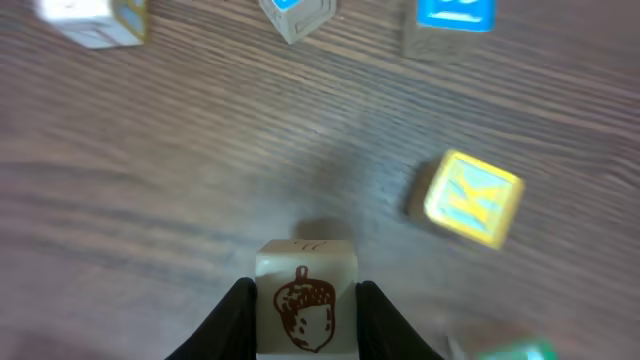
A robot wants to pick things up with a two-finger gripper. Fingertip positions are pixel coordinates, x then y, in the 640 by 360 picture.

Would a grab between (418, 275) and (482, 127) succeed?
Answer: Yes

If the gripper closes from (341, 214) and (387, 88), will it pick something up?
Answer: No

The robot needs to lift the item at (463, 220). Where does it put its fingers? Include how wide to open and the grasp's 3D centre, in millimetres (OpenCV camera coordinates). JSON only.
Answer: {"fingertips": [[403, 237], [494, 157]], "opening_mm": 56, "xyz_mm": [60, 8, 147]}

